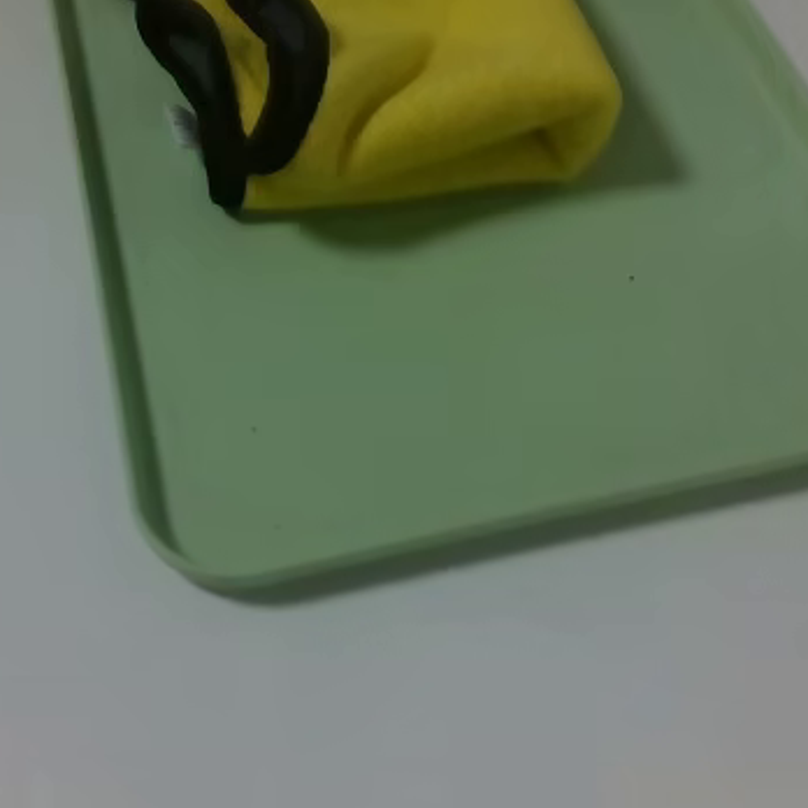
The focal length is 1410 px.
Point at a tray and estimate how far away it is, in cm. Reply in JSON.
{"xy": [370, 384], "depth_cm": 45.7}
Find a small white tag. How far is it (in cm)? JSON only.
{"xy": [189, 133], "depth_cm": 53.4}
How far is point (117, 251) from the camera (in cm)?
49.9
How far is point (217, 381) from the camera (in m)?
0.461
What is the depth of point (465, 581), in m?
0.413
